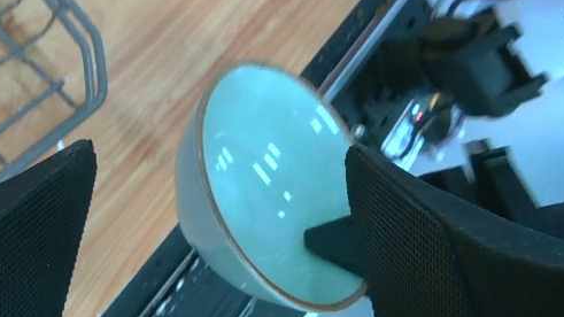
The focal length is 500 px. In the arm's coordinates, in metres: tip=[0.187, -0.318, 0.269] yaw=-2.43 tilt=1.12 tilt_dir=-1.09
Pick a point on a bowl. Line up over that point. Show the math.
Bowl: pixel (260, 175)
Going straight down, the gripper lands at: (74, 164)
Error right in the picture ≈ 0.070 m
Error up in the picture ≈ -0.006 m
Picture right, in the arm's axes = (cos(yaw), sin(yaw)) = (cos(-2.43), sin(-2.43)) = (-0.757, -0.653)
Picture up, in the arm's axes = (-sin(yaw), cos(yaw)) = (0.653, -0.757)
Move = error right · picture right + error up · picture up = 0.070 · (-0.757, -0.653) + (-0.006) · (0.653, -0.757) = (-0.057, -0.041) m
Goal = tip + move = (0.187, -0.318) + (-0.057, -0.041) = (0.130, -0.359) m
Length of the move = √((-0.057)² + (-0.041)²) = 0.070 m
Already lined up (within 0.02 m)? 0.070 ≥ 0.02, so no
